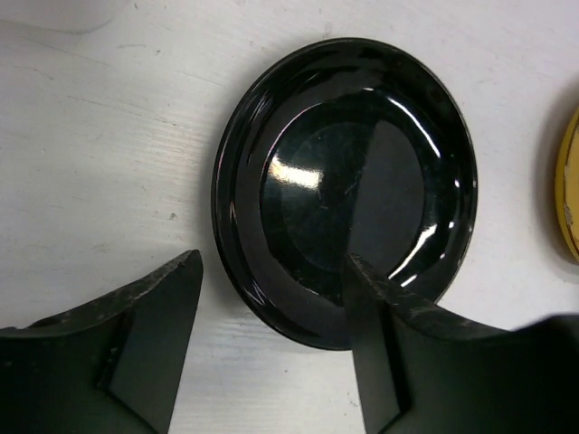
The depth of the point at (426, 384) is 6 centimetres.
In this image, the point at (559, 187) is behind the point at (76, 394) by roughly 18 centimetres.
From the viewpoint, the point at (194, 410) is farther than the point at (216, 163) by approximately 2 centimetres.
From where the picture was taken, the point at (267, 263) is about 16 centimetres away.
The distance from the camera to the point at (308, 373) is 19 centimetres.
